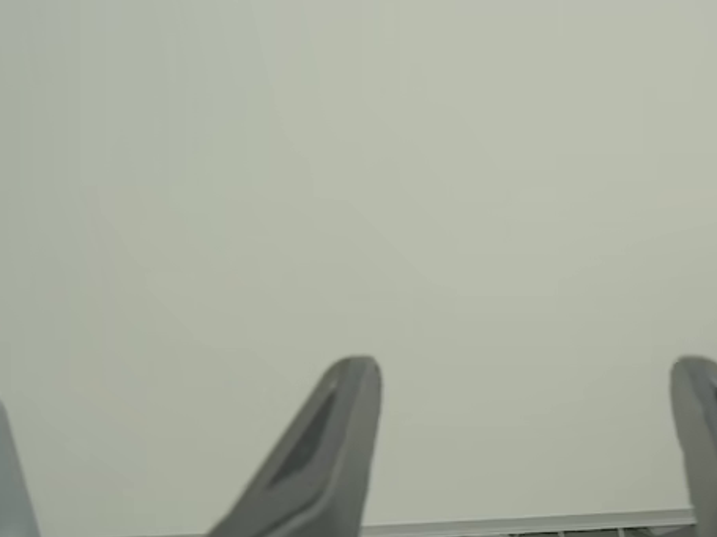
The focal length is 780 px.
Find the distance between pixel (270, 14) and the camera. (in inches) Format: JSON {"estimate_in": 24.8}
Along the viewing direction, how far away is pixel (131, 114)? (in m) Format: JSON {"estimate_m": 0.664}
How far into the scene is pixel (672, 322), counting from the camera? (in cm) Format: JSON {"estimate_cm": 68.7}
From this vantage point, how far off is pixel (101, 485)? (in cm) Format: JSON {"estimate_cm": 78.9}
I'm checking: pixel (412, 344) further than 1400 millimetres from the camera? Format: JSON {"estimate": false}
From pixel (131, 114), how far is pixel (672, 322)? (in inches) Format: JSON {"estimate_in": 19.5}
